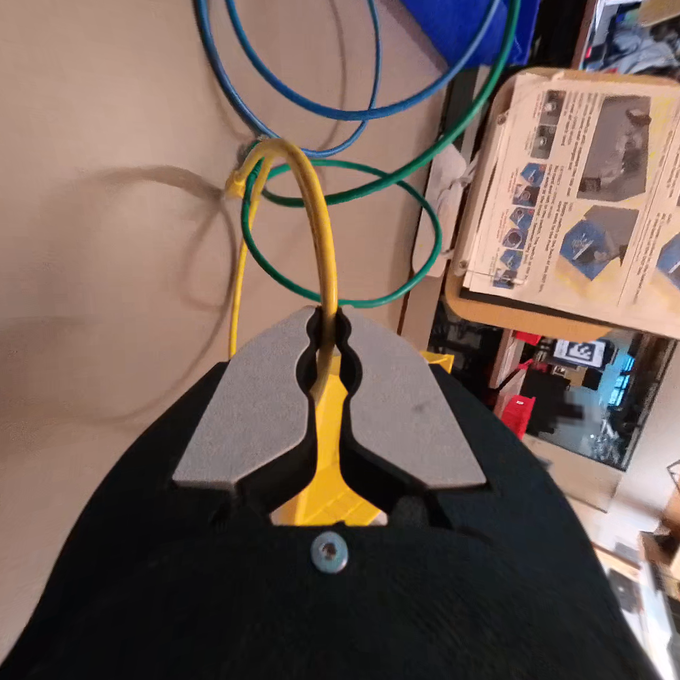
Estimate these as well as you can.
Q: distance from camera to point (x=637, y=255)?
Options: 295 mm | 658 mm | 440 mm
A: 440 mm
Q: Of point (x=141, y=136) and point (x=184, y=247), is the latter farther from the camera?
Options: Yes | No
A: Yes
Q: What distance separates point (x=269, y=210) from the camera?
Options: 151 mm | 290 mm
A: 290 mm
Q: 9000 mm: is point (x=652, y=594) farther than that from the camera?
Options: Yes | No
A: No
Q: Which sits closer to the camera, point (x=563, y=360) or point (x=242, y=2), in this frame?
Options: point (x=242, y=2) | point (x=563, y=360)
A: point (x=242, y=2)
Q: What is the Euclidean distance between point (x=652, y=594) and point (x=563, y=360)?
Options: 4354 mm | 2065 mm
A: 4354 mm
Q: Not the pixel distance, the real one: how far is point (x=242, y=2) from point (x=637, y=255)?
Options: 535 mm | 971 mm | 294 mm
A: 535 mm
